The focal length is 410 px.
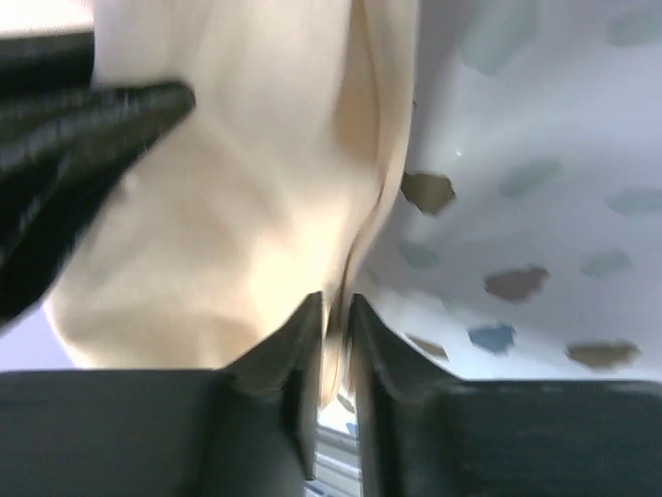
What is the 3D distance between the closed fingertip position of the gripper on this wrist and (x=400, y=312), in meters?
0.029

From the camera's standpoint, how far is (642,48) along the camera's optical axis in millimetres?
76

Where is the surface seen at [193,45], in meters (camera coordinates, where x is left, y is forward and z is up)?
(0.039, 0.109, 0.057)

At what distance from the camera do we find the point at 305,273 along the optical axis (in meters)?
0.158

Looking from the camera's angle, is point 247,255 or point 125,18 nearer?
point 125,18

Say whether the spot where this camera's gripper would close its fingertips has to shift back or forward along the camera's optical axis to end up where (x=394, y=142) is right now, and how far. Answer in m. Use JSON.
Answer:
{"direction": "back", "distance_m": 0.032}

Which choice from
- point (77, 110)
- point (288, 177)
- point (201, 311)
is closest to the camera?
point (77, 110)

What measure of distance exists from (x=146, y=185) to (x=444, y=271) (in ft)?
0.334

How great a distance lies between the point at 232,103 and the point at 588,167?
0.325 feet

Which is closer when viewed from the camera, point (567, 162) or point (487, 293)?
point (567, 162)

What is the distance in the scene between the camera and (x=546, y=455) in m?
0.030

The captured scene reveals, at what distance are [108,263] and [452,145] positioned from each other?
0.386 ft

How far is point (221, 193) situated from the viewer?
14.1cm

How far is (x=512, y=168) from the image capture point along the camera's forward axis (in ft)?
0.338

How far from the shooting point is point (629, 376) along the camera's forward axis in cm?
11.5

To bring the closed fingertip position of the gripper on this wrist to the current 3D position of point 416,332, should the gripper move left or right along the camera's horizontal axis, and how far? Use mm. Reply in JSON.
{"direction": "right", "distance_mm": 32}

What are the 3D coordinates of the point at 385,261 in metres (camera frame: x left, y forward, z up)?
(-0.017, 0.152, -0.002)

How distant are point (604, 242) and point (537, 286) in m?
0.023

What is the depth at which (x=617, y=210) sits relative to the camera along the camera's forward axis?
93 mm

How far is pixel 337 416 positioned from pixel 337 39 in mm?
219

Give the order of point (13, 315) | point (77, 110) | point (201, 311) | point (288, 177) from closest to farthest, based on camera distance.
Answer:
point (77, 110) < point (13, 315) < point (288, 177) < point (201, 311)

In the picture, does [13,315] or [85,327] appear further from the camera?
[85,327]

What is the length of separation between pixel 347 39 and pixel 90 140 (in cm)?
7.0

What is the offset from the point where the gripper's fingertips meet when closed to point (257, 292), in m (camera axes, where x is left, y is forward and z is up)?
(0.032, 0.016, 0.003)

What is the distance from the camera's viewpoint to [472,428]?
1.57 inches

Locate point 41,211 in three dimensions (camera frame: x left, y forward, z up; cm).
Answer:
(8.0, 10.8, 1.2)

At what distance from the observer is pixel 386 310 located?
6.58 inches
